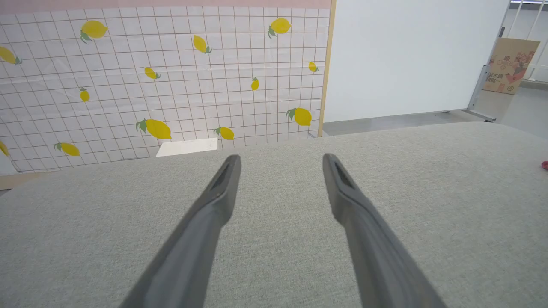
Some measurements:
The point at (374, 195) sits 25.6cm from the camera.
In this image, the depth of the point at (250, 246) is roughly 19.8cm.
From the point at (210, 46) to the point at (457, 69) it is 135.8cm.
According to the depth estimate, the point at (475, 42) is 111.1cm from the camera.
